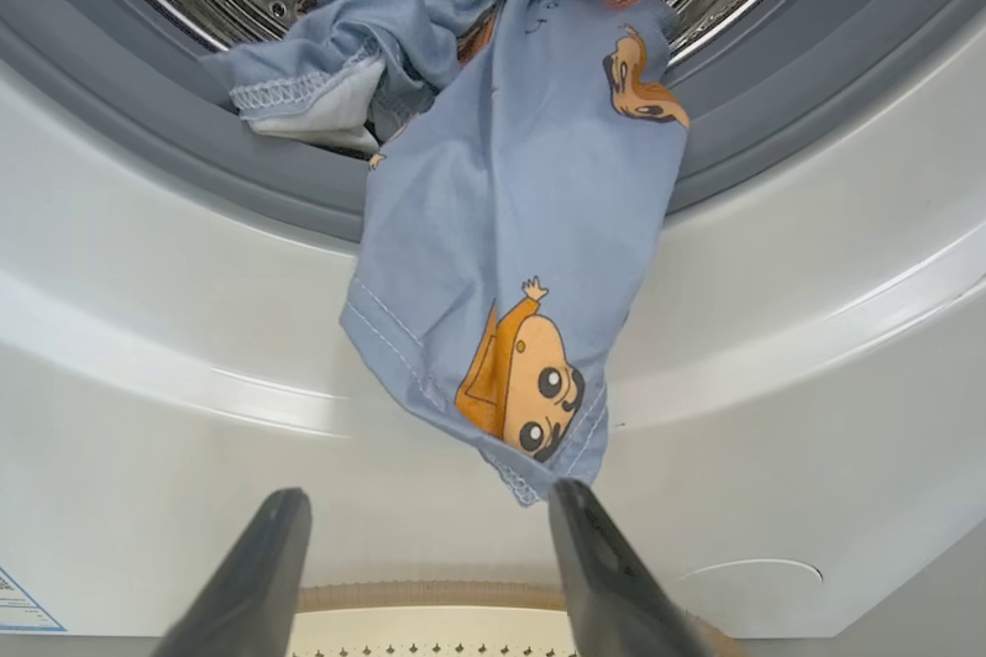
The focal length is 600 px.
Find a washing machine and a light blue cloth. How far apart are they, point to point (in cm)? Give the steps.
Washing machine: pixel (6, 266), depth ≈ 19.3 cm
Light blue cloth: pixel (523, 175), depth ≈ 16.0 cm
Difference across the image ≈ 16.4 cm
Depth difference = 19.3 − 16.0 = 3.3 cm
Straight-line distance = √(difference across the image² + depth difference²) = √(16.4² + 3.3²) = 16.7 cm
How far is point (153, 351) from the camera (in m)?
0.22
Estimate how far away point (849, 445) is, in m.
0.25
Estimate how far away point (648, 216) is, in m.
0.16
